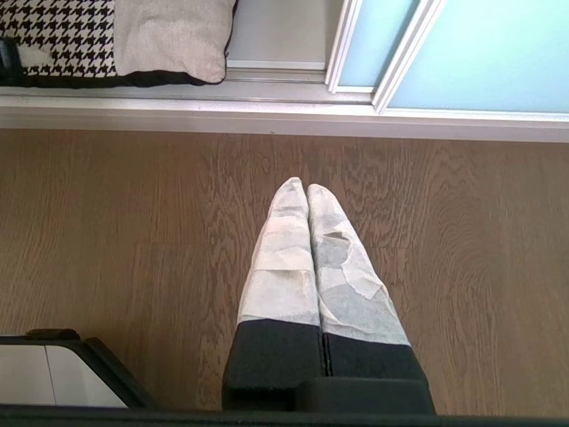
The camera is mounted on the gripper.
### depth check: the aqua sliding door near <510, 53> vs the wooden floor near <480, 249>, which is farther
I think the wooden floor.

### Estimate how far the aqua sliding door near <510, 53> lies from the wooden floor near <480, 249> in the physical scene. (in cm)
roughly 36.5 centimetres

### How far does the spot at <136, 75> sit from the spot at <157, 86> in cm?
They're about 7.9 centimetres apart.

